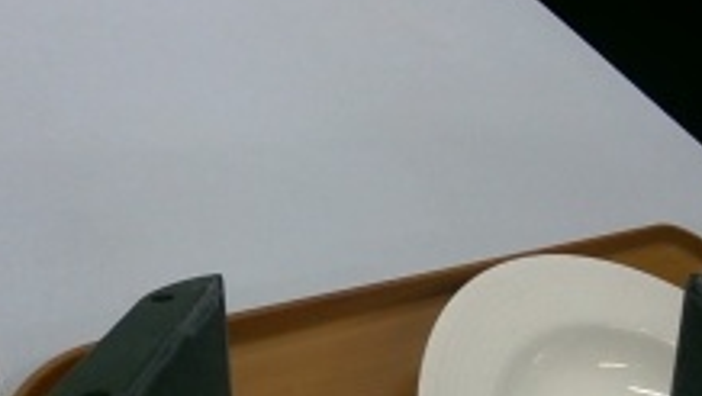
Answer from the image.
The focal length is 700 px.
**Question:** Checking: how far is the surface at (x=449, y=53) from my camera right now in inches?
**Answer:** approx. 20.7 inches

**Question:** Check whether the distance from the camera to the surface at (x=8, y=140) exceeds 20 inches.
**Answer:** no

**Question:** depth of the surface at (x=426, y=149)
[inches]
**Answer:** approx. 16.0 inches

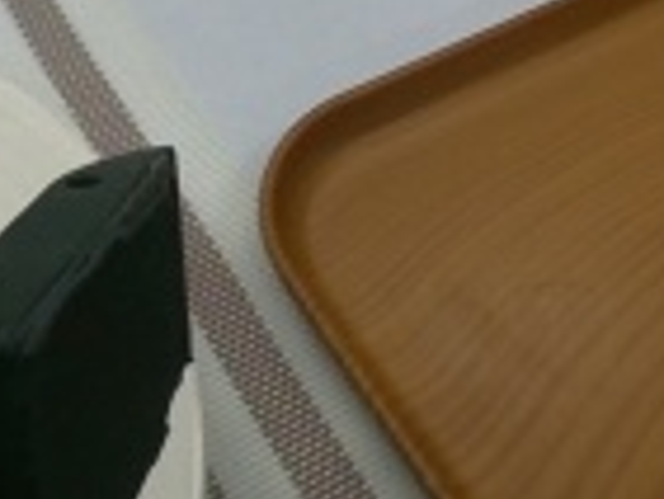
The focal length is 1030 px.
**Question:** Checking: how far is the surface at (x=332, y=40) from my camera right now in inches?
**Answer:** approx. 10.4 inches

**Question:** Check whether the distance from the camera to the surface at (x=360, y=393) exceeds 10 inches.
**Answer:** no

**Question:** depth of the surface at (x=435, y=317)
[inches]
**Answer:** approx. 8.4 inches

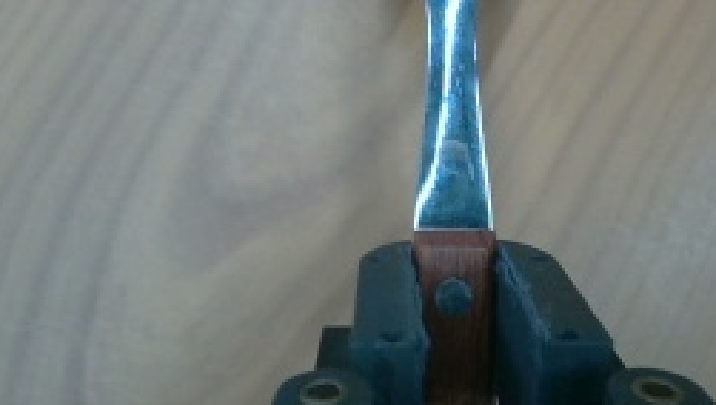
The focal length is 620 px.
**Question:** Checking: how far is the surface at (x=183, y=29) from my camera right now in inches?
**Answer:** approx. 5.0 inches

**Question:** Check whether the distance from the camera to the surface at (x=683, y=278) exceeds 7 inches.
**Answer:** no

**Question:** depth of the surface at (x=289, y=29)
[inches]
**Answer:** approx. 5.0 inches

